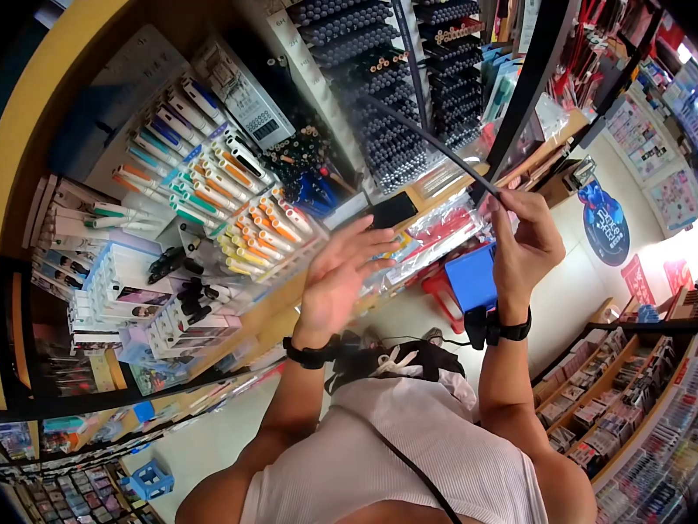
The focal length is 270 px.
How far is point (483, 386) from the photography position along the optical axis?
355mm

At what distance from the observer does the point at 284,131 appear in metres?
0.305

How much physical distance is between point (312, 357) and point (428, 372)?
0.839 feet

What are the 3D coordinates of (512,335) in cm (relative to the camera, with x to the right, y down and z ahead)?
(20.3, 8.8, 28.1)

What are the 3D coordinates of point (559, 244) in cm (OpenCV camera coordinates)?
(20.4, -2.0, 20.3)

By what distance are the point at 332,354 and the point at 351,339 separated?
1.43 inches

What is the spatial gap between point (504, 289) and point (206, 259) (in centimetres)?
44.2

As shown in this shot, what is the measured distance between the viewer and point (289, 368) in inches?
14.62

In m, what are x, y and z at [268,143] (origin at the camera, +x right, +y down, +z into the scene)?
(-0.108, -0.160, 0.325)

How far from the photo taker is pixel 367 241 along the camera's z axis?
0.320m

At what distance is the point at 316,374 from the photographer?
1.214 feet

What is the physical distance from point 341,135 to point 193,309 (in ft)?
1.136

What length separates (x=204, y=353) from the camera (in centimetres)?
49.2

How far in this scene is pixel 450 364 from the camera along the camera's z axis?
1.762ft

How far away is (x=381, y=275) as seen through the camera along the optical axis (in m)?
0.669

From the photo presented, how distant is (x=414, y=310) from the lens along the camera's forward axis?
1441 mm
